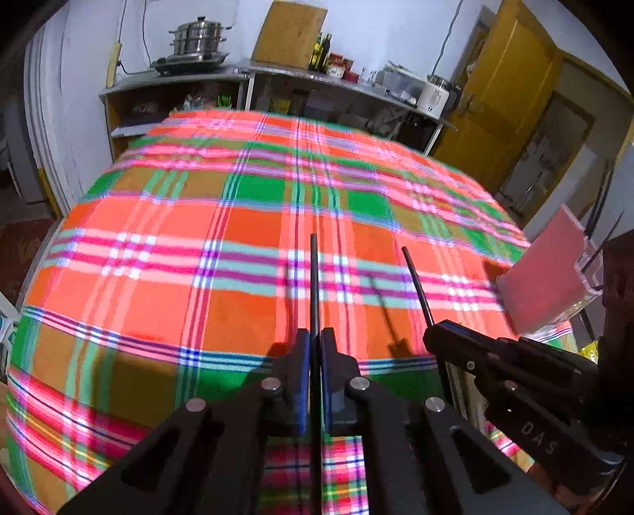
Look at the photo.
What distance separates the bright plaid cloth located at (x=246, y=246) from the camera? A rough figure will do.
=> 18cm.
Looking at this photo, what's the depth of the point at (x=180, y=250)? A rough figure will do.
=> Its depth is about 16cm.
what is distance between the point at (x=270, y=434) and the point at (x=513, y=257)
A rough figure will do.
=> It comes to 42cm.
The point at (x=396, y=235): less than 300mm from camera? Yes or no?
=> yes
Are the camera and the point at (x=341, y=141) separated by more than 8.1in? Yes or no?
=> yes
